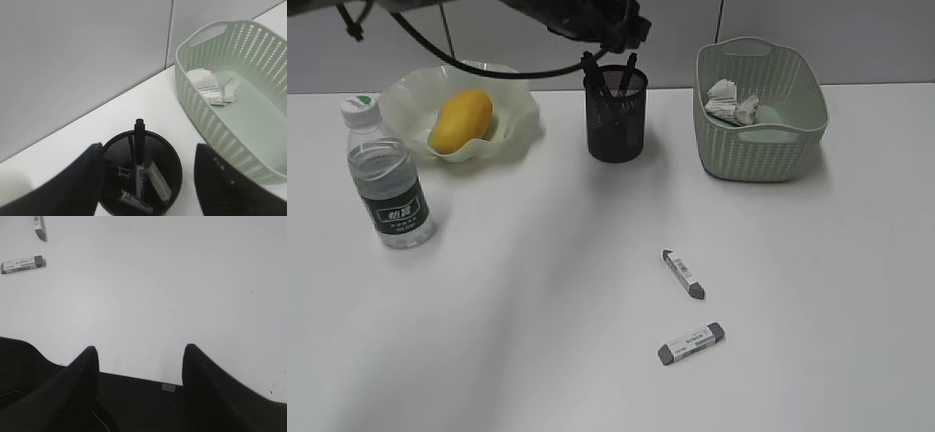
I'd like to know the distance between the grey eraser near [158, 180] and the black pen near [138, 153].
0.031 m.
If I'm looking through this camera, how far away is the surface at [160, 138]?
0.219 m.
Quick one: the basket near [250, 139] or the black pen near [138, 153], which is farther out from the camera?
The basket.
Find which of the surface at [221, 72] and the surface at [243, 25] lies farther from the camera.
The surface at [221, 72].
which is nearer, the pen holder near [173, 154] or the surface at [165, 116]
The pen holder near [173, 154].
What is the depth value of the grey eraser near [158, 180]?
0.202 m.
